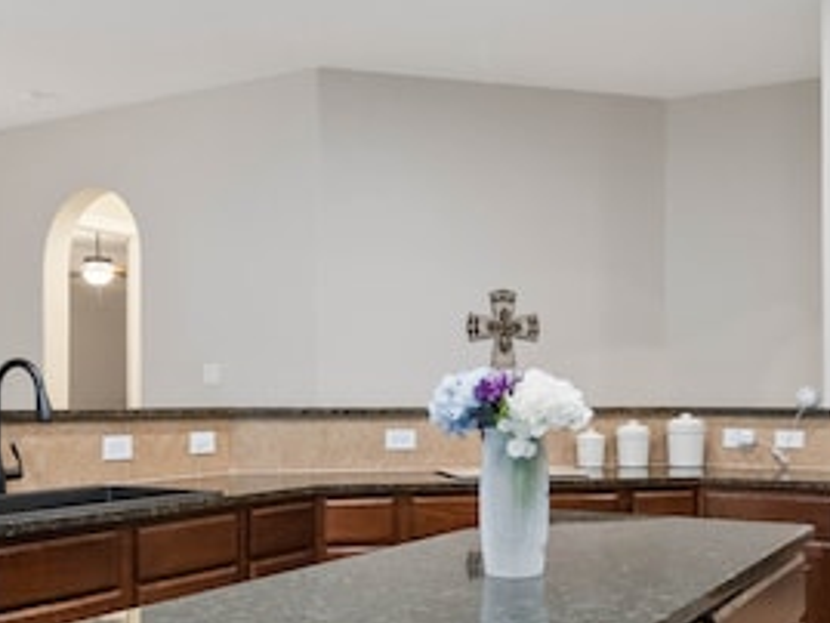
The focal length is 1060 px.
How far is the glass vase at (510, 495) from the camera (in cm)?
176.0
